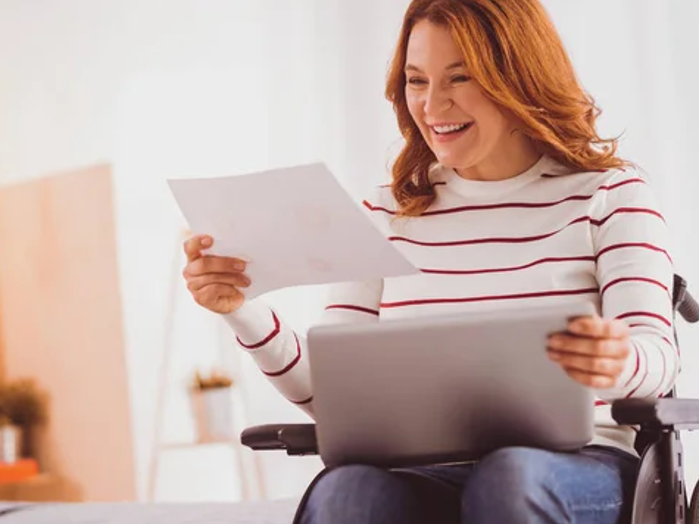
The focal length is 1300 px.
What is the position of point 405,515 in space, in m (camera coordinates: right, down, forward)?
(0.06, 0.28, 1.44)

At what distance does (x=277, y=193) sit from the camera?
150cm

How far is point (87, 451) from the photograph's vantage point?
4.18 meters

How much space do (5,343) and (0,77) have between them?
0.90m

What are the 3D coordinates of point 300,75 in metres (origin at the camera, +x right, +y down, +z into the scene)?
(-0.16, -0.60, 4.22)

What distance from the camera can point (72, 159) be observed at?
4.39 meters

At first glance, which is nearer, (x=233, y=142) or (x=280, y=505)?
(x=280, y=505)

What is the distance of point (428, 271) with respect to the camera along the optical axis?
5.89 feet

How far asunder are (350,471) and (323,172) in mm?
331

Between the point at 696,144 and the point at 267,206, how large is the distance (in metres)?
1.94

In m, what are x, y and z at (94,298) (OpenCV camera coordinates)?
(-0.81, 0.12, 4.14)

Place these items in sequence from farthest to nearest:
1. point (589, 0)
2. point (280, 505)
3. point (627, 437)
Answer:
point (589, 0), point (280, 505), point (627, 437)

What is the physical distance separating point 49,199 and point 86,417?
0.72 m

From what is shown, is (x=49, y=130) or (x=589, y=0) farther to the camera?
(x=49, y=130)

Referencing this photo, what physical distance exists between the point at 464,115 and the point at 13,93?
2.86 m

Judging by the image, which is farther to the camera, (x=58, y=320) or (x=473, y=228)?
(x=58, y=320)

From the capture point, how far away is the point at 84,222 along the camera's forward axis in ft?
13.7

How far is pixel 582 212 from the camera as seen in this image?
1.77m

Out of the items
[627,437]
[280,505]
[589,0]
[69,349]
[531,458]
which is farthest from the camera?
[69,349]

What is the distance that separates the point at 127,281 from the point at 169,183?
2.68 m

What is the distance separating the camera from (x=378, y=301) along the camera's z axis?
6.22 ft

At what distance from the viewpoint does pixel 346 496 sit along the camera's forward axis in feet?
4.62

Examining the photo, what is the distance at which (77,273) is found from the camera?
418cm
